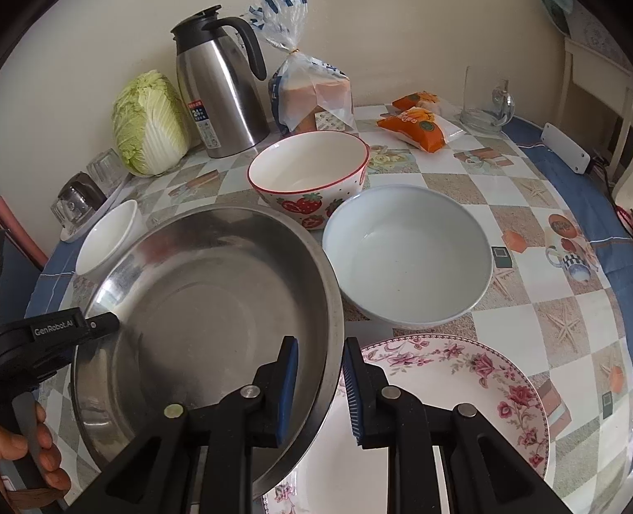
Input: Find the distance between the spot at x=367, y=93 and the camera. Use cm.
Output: 43.4
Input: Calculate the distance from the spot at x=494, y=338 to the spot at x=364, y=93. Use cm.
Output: 48.9
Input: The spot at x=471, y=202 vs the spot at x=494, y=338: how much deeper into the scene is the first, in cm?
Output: 8.9
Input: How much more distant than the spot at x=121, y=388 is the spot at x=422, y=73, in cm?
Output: 24.0
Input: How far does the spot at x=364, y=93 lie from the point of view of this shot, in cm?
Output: 43.3
